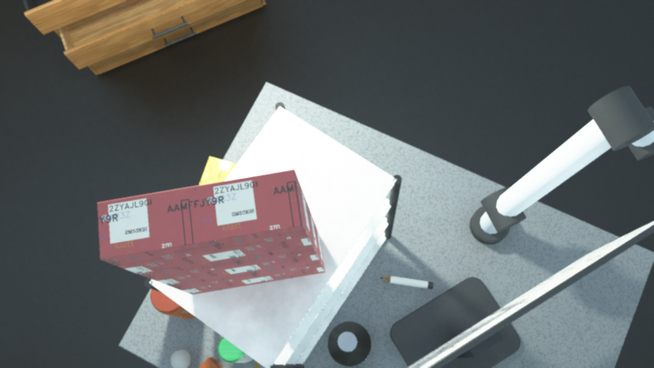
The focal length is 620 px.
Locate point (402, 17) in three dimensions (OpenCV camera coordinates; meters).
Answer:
(0.287, -0.631, 2.368)

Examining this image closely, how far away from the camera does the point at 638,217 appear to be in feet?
6.909

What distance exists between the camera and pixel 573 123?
221.2cm

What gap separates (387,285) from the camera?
1.290 meters

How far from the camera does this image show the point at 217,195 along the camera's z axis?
58.6 centimetres

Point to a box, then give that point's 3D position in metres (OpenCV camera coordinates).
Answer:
(214, 234), at (-0.104, 0.046, 0.576)

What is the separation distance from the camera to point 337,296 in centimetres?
114.4

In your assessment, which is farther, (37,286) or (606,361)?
(37,286)

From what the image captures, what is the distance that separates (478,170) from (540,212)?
0.884 metres

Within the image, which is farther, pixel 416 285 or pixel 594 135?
pixel 416 285

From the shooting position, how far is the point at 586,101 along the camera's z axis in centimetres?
223.1

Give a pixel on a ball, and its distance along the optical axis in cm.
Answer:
(180, 359), 123.7 cm

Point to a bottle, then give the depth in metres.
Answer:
(349, 344), 0.971 metres

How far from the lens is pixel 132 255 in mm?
580

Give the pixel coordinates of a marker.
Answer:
(409,282)

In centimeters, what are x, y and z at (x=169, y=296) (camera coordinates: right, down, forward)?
(-22.3, 15.9, 88.2)

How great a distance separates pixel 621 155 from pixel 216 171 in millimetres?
1570

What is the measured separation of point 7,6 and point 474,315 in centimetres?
222.5

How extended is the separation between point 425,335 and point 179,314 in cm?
48.6

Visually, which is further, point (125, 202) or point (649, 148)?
point (649, 148)

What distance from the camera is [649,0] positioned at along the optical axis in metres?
2.324
